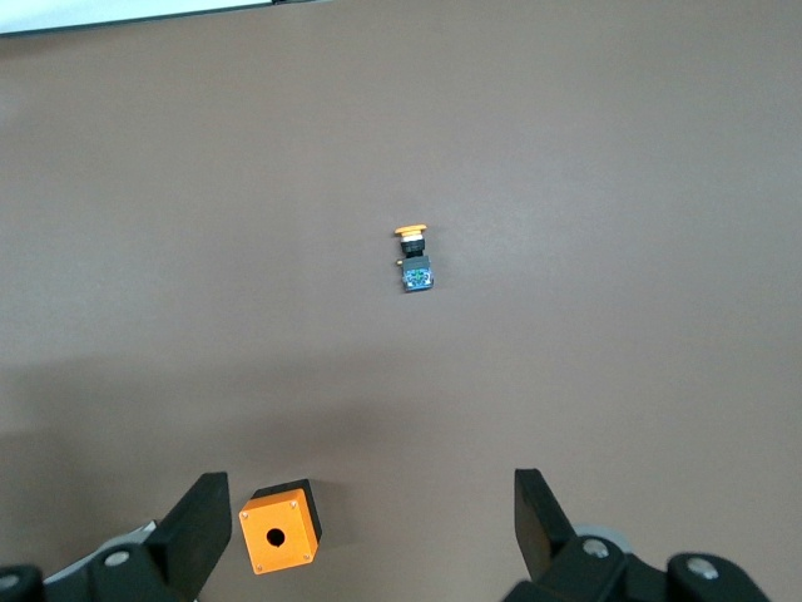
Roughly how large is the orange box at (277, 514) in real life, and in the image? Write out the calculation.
True span ≈ 9.7 cm
Edge pixels: (270, 486), (291, 566)
Span in the image = √((291 − 270)² + (566 − 486)²) = 83 px
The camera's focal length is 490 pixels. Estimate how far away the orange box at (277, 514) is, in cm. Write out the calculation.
Depth = focal length × true span / span in the image = 490 × 9.7 / 83 = 57.3 cm
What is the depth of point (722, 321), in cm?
59.9
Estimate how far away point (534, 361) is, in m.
0.608
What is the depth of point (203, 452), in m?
0.623
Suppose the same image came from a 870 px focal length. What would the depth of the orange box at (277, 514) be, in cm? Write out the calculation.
Depth = focal length × true span / span in the image = 870 × 9.7 / 83 = 101.7 cm
